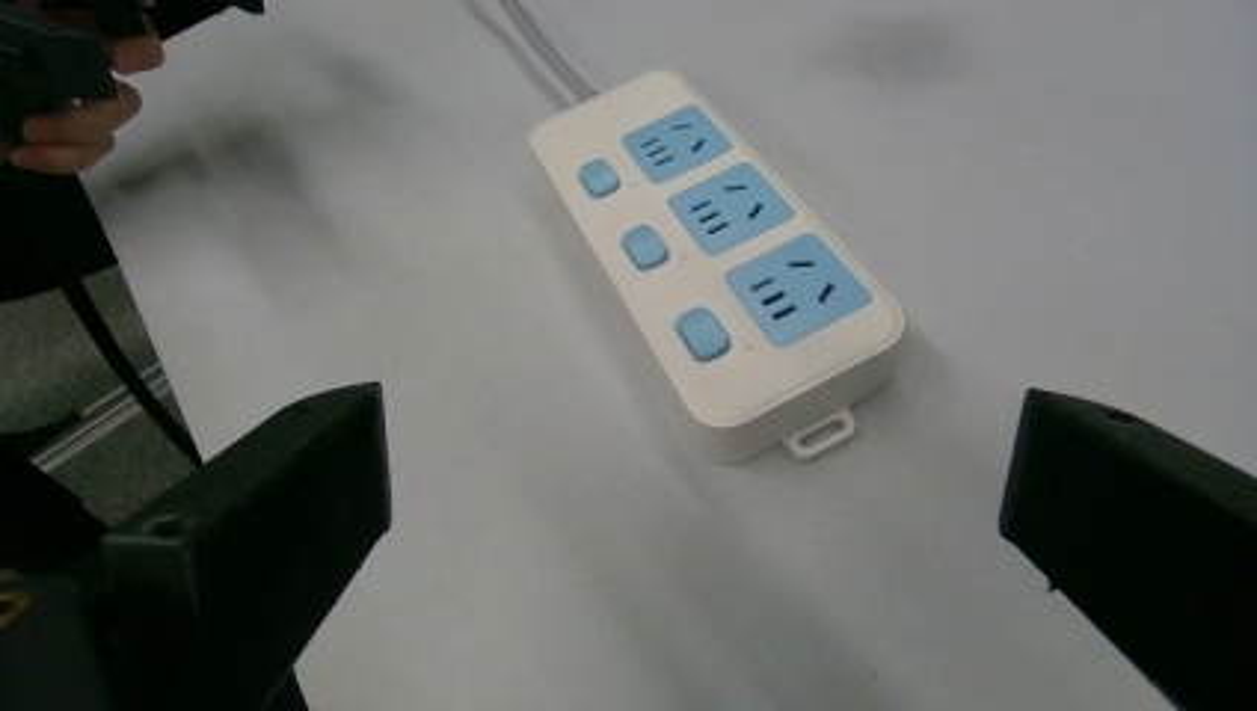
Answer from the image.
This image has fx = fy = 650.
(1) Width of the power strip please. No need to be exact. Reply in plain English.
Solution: That'd be about 0.07 meters.
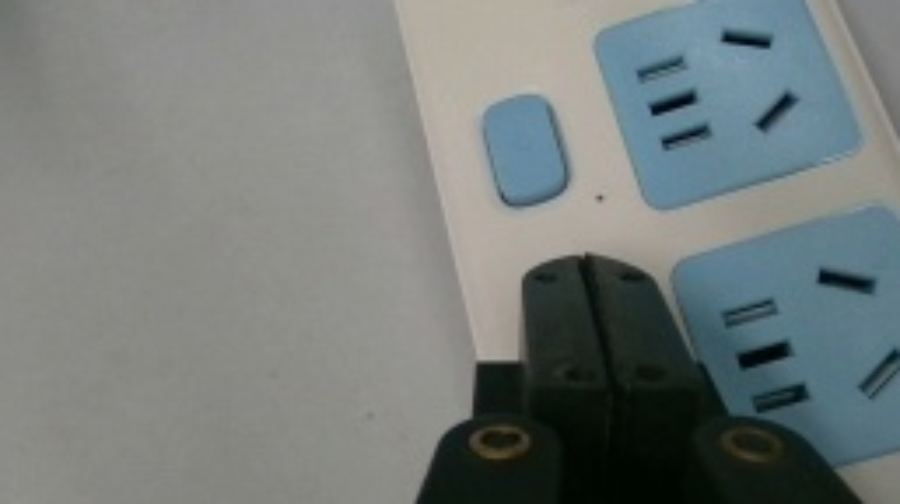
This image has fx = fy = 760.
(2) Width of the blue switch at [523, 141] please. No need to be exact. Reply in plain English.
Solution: That'd be about 0.01 meters.
